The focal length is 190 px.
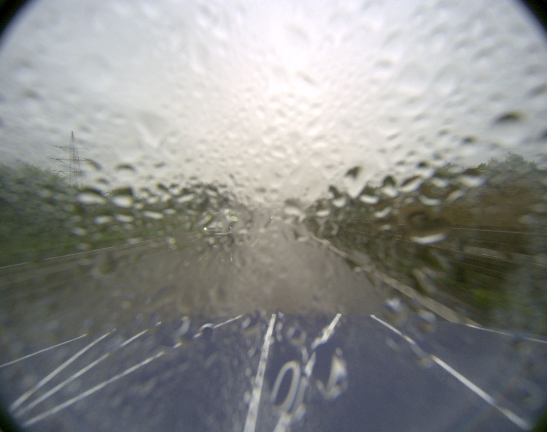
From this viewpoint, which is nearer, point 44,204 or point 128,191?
point 44,204

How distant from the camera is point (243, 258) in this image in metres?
7.59

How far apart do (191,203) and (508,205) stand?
5350 cm

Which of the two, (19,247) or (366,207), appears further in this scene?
(366,207)

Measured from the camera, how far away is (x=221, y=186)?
68.9m

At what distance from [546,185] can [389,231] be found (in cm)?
3222

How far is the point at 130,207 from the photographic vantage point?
84.2ft

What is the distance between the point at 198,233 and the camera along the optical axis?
20.9m

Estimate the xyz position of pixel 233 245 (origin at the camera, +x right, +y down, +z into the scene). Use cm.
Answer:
(-245, 161, 1144)

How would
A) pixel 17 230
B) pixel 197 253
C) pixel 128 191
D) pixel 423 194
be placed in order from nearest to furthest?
pixel 197 253 → pixel 17 230 → pixel 128 191 → pixel 423 194

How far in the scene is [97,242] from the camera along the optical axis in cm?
1459

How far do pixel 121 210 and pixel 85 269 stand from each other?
22.0m

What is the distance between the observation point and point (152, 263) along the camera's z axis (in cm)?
715

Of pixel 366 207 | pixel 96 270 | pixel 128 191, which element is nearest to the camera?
pixel 96 270

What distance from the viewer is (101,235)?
17.8 m

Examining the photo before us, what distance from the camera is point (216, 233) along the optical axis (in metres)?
11.5

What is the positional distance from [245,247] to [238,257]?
2.29ft

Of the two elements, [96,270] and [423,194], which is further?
[423,194]

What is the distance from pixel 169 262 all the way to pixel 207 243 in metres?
4.08

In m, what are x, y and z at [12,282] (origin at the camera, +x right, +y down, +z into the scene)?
(-7.61, 1.85, 5.57)

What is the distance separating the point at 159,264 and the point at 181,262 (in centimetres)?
71

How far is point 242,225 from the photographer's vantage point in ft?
48.3

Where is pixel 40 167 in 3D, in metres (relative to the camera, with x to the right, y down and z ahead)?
(-18.48, -3.97, 15.16)
